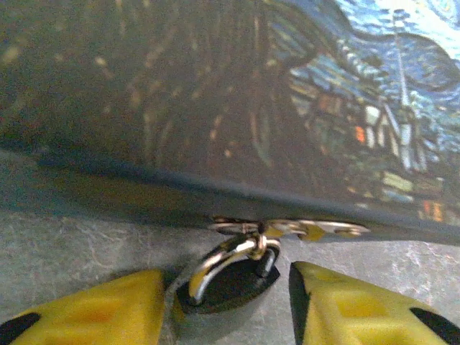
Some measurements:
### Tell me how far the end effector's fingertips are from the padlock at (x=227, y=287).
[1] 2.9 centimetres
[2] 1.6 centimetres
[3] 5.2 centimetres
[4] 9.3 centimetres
2

